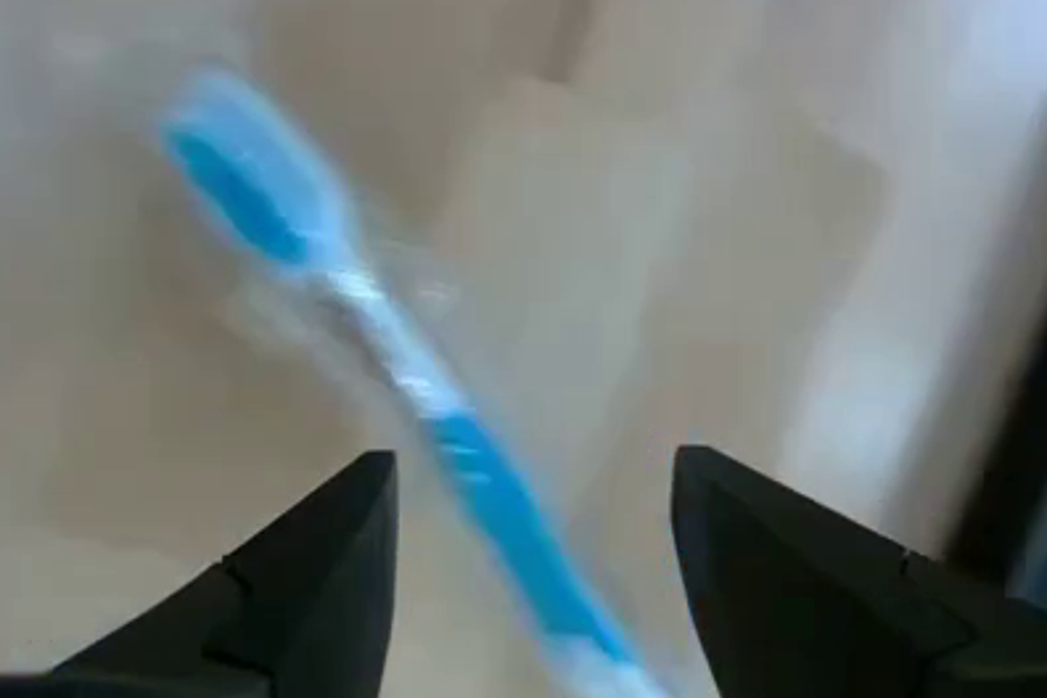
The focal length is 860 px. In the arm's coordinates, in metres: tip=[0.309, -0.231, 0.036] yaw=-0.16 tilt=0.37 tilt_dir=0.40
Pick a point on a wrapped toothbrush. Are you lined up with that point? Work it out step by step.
Wrapped toothbrush: pixel (397, 382)
Spot straight below the gripper: (450, 409)
Gap right in the image ≈ -0.009 m
Gap up in the image ≈ 0.006 m
Image right, in the arm's axes = (cos(yaw), sin(yaw)) = (cos(-0.16), sin(-0.16)) = (0.987, -0.159)
Image up, in the arm's axes = (-sin(yaw), cos(yaw)) = (0.159, 0.987)
Move = gap right × image right + gap up × image up = -0.009 × (0.987, -0.159) + 0.006 × (0.159, 0.987) = (-0.008, 0.007) m
New position = tip + move = (0.309, -0.231) + (-0.008, 0.007) = (0.301, -0.224) m
Distance to move = √((-0.008)² + 0.007²) = 0.011 m
Lined up (within 0.02 m)? 0.011 < 0.02, so yes
